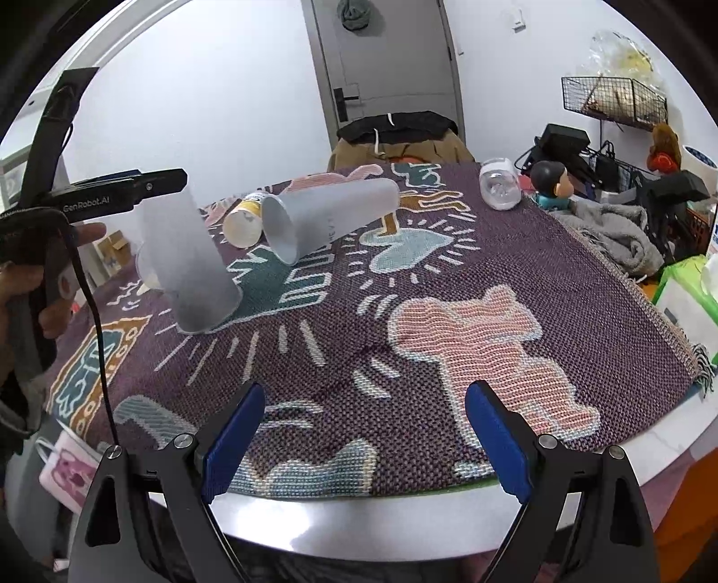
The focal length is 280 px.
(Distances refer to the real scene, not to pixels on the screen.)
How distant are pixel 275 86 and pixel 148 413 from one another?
1897 mm

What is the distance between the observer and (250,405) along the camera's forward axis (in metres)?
0.095

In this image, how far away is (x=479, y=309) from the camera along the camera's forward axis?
0.669 ft

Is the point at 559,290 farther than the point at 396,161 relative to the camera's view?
No

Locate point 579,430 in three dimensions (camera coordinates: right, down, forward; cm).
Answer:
(12.3, 6.9, 11.0)

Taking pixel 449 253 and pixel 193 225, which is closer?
pixel 193 225

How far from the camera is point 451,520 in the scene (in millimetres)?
100

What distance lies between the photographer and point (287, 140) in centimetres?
151.6

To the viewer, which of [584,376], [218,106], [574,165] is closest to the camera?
[584,376]

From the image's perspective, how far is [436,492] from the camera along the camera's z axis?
113mm

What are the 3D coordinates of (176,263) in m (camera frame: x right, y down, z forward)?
(-0.169, -0.040, 0.206)

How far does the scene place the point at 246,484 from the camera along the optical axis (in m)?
0.123

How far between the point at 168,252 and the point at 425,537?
27.8cm

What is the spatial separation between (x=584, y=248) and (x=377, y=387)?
26.3cm

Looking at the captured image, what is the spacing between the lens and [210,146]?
1.474 m

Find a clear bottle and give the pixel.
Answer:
[498, 184]

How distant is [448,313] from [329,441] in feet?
0.419

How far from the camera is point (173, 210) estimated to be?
18.8cm
